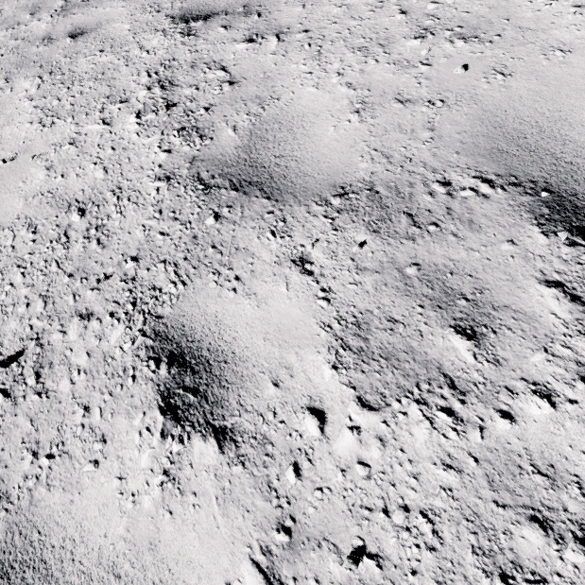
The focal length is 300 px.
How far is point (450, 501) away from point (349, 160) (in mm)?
1646

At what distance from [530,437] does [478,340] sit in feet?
1.19

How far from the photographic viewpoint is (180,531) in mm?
1152

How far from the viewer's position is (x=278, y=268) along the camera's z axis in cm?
153

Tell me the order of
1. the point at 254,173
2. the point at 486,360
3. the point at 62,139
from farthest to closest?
the point at 62,139, the point at 254,173, the point at 486,360

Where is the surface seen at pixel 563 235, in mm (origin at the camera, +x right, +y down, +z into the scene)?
(1193, -251, 1317)

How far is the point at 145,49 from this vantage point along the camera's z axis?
2683 millimetres

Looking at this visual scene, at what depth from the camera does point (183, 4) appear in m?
2.98

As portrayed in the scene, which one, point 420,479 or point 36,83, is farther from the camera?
point 36,83

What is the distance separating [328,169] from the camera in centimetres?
173

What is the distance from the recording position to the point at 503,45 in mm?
1871

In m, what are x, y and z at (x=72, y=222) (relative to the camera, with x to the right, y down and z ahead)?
(-1.42, -0.45, 1.95)

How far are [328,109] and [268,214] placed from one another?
0.87m

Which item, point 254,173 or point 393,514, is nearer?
point 393,514

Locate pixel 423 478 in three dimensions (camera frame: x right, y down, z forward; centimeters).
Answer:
(47, 66, 108)

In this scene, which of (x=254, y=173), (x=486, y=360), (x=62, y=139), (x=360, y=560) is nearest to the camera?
(x=360, y=560)

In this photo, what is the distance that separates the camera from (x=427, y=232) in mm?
1458

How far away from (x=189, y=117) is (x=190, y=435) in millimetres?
2082

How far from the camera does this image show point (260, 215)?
1.69 m

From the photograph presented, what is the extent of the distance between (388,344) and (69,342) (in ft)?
5.24

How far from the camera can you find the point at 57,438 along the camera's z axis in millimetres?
1387

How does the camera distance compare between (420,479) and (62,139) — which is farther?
(62,139)

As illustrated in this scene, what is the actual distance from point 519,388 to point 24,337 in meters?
2.36
